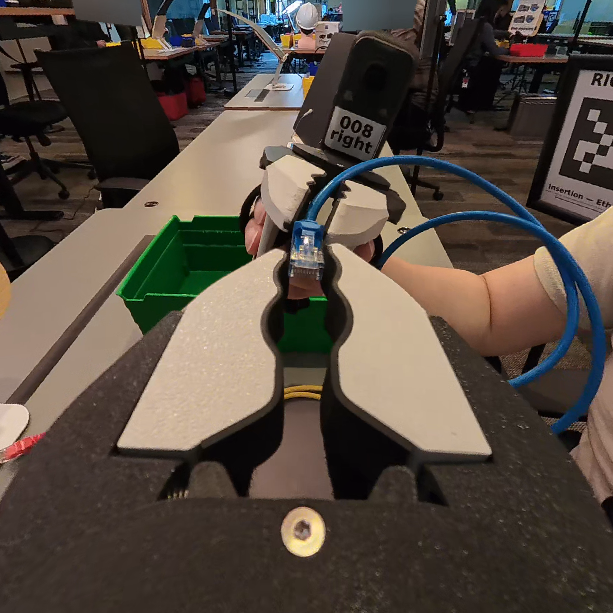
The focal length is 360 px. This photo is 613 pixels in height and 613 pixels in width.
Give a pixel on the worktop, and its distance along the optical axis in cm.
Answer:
[202,147], 129.3 cm

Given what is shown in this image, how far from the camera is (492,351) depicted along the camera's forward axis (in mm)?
437

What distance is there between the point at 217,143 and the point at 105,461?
1.467m

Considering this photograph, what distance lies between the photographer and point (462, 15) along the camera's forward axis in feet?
11.263

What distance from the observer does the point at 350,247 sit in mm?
163

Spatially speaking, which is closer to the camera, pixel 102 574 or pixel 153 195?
pixel 102 574

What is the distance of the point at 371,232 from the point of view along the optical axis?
0.170m

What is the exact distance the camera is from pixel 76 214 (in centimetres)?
232.5

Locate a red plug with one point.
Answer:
(19, 447)

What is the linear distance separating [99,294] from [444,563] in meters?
0.647

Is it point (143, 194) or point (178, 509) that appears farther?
point (143, 194)

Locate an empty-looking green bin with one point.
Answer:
(155,293)

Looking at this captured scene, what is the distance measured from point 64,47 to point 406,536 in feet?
11.065

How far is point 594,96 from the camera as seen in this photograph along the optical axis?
2.104ft

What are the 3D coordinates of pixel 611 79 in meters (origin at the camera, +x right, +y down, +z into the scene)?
(0.543, -0.407, 0.610)

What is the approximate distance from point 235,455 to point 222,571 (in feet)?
0.077

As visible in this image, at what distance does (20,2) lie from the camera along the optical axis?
6.522 ft

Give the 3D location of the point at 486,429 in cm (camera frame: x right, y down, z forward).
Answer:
(3.3, 2.2, 6.9)

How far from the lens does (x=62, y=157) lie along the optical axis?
3203 millimetres
